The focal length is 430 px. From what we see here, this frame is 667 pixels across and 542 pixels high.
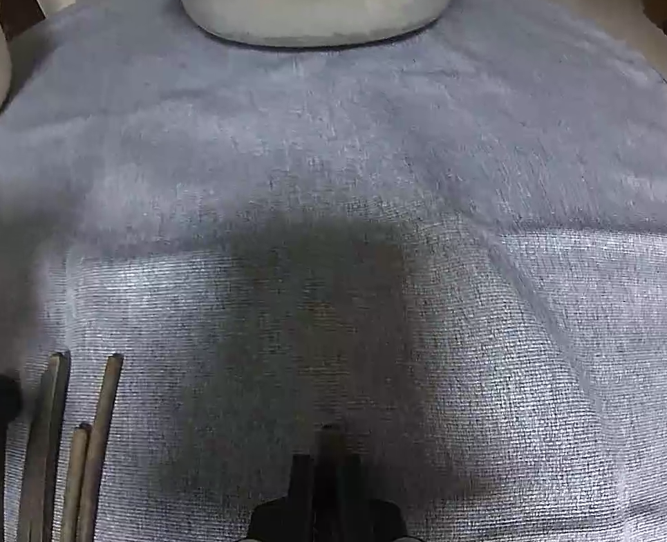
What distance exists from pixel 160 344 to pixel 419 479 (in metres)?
0.097

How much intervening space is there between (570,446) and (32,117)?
337 mm

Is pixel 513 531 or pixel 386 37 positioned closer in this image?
pixel 513 531

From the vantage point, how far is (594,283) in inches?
5.81

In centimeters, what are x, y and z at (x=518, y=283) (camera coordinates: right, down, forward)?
(6.8, 0.2, 14.7)

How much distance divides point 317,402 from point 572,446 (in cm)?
8.8

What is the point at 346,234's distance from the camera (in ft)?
0.515

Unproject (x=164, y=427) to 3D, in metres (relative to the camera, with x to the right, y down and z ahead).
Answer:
(-0.055, 0.049, 0.123)

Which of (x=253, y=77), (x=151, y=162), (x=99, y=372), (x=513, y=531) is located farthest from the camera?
(x=253, y=77)

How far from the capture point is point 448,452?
11.9cm

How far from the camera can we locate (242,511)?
0.111 m

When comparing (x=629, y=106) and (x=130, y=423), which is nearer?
(x=130, y=423)

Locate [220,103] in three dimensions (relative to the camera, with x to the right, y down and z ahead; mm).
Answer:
(-56, -87, 200)

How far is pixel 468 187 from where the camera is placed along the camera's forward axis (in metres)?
0.169

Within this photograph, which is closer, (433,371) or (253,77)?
(433,371)

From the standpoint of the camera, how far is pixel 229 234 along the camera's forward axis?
0.159 meters

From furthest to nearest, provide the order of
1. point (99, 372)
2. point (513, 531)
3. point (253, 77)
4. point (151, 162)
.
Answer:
1. point (253, 77)
2. point (151, 162)
3. point (99, 372)
4. point (513, 531)

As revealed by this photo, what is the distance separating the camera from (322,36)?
0.688ft

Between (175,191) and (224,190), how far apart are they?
0.074ft

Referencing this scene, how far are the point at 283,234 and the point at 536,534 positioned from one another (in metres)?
0.137

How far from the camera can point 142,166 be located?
0.592 ft

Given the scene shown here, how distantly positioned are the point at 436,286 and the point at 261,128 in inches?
4.21

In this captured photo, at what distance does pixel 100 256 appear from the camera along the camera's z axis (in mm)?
157
